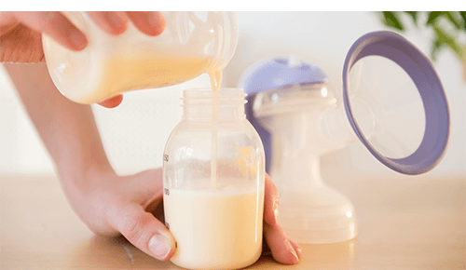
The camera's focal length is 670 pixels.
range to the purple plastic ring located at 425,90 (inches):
16.8
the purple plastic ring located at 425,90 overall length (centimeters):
9.0
